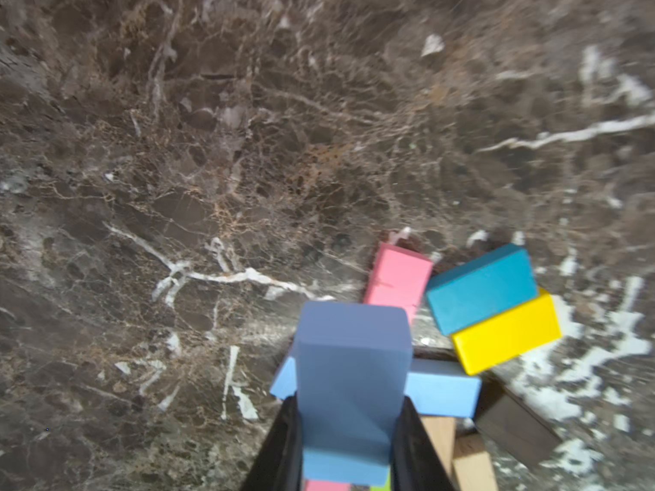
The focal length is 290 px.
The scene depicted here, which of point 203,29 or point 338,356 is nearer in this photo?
point 338,356

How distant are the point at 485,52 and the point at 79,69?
0.697ft

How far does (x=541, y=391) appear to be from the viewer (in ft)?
0.625

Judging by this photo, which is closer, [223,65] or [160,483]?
[223,65]

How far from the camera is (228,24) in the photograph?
152 mm

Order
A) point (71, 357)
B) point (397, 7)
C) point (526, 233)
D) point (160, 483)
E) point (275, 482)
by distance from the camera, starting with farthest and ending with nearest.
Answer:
point (160, 483)
point (71, 357)
point (526, 233)
point (397, 7)
point (275, 482)

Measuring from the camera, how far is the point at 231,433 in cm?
21.1

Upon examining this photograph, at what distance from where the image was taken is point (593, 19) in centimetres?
14.0

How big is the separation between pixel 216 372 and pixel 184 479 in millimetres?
93

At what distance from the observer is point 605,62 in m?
0.143

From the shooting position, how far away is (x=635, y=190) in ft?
0.514

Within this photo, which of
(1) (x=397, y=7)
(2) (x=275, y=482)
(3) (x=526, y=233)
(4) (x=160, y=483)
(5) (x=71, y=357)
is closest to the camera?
(2) (x=275, y=482)

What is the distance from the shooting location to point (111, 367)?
0.203m

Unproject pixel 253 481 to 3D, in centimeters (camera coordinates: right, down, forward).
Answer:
(-1.6, 4.7, 6.2)

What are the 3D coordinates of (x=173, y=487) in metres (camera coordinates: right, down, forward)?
(-0.115, 0.171, 0.225)

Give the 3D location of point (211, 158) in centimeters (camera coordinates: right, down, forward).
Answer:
(-6.4, -4.5, 16.8)

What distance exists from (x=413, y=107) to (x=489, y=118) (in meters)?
0.043

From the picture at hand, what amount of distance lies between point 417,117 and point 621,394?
0.230 m

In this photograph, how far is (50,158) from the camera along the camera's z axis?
0.567 feet

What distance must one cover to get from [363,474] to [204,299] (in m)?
0.136

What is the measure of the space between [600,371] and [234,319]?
24.9cm

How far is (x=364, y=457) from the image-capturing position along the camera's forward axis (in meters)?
0.086
